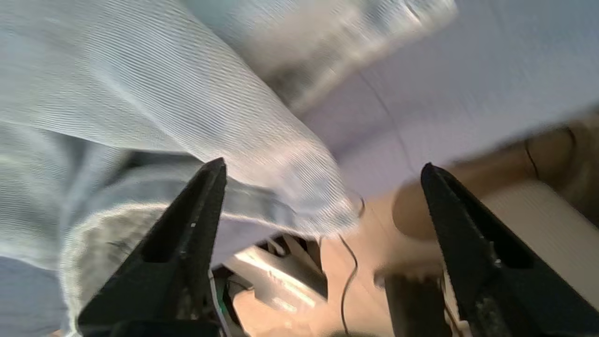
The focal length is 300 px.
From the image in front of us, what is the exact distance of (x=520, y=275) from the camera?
0.07 m

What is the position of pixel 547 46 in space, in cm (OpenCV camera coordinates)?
(13.9, -7.0, 16.8)

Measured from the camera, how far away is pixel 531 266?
69 mm

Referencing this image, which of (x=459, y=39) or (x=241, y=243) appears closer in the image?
(x=459, y=39)

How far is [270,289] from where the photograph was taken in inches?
34.63

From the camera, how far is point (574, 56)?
17.3cm

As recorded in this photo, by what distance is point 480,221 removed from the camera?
8.2cm

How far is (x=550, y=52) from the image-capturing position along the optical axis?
17.0cm

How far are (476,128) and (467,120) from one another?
0.01 meters

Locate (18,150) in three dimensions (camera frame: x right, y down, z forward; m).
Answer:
(-0.162, -0.012, 0.172)

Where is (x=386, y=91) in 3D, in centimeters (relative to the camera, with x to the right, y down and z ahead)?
(5.0, -4.5, 17.4)

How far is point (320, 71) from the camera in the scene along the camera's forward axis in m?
0.16

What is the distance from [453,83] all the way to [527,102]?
57mm

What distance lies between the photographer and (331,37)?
143 mm

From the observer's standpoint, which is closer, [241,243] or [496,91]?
[496,91]

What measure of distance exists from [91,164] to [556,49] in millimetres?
278

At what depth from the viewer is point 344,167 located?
210mm

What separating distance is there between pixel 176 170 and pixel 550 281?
0.17 meters

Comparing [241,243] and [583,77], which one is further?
[241,243]

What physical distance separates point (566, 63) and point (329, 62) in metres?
0.14
